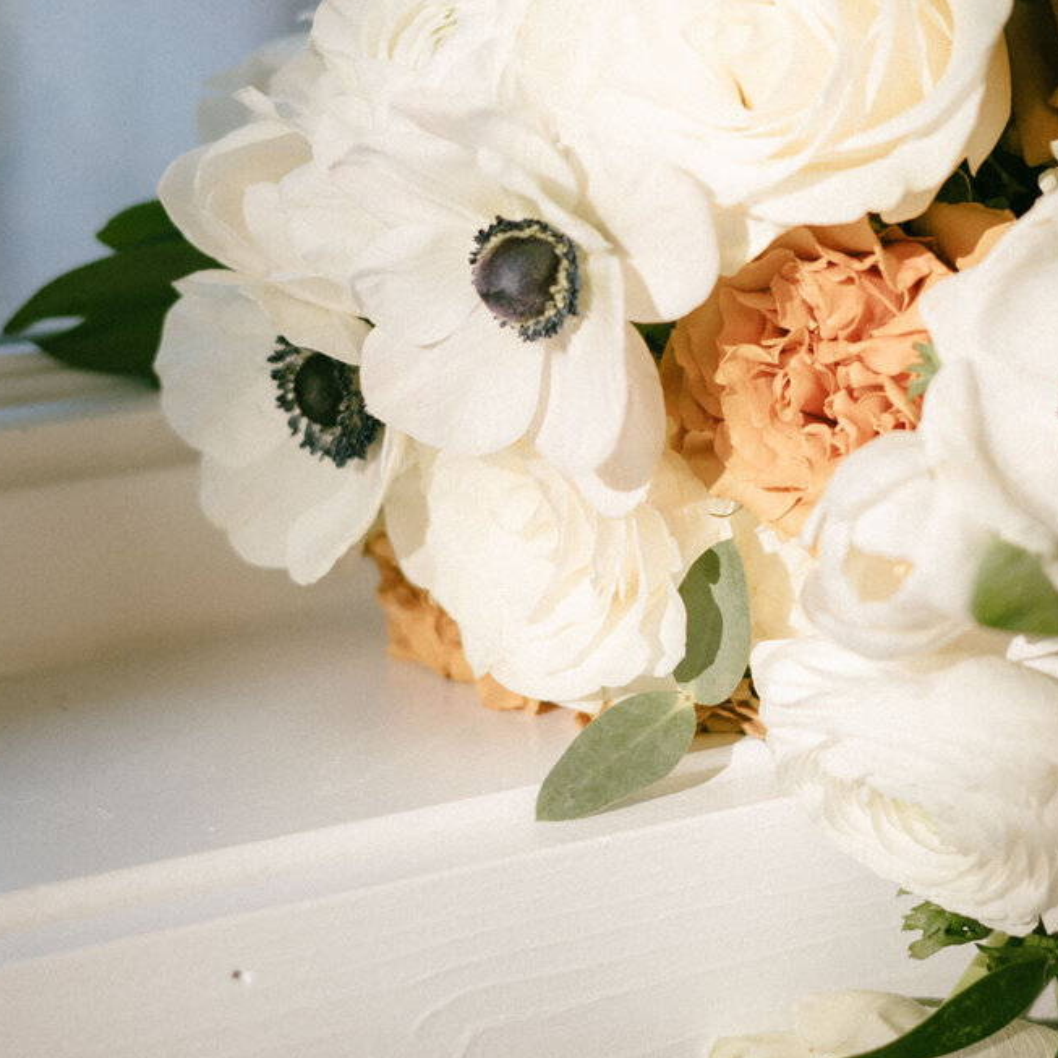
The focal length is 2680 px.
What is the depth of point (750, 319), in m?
0.453
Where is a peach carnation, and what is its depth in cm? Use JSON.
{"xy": [809, 354], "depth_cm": 44.0}
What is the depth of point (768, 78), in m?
0.419
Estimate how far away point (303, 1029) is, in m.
0.447
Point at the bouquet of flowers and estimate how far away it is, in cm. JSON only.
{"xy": [906, 384], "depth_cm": 43.6}
